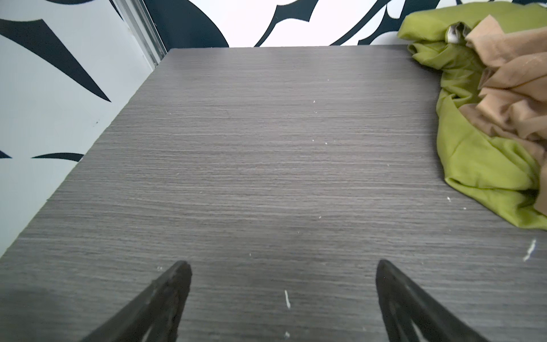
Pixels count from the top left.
Input: Along the viewing direction, how far away is the spot at pixel 249,49?
Output: Approximately 38.0 centimetres
Input: Along the viewing direction, how far away is the spot at pixel 332,195?
Output: Approximately 18.0 centimetres
Input: Along the viewing direction, how far away is the spot at pixel 52,272?
Output: Approximately 15.3 centimetres
Input: Along the viewing direction, how far away is the spot at pixel 123,193?
Output: Approximately 19.3 centimetres
Input: Along the viewing direction, how far away is the spot at pixel 138,229?
Output: Approximately 17.0 centimetres
